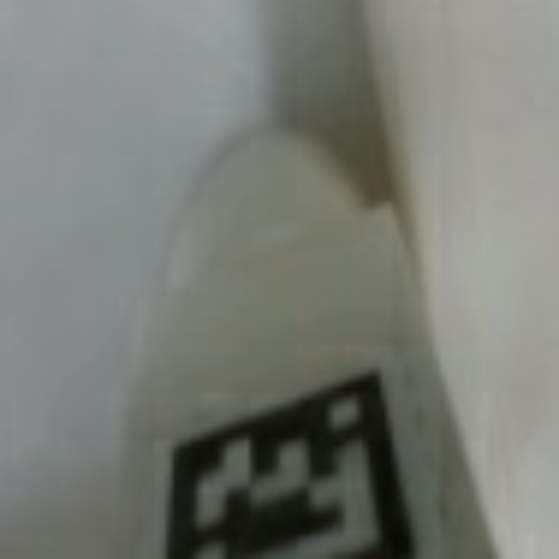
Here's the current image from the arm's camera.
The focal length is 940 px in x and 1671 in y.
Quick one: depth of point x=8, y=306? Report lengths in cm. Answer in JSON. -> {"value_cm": 13.7}
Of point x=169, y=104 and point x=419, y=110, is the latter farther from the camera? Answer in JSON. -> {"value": false}
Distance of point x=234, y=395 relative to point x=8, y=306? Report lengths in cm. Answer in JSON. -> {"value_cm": 5.5}
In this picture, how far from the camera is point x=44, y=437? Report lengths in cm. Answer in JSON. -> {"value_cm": 14.1}
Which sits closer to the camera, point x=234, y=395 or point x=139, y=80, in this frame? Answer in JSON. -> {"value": "point x=234, y=395"}
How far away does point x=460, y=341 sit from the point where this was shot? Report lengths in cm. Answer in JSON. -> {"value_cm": 11.5}
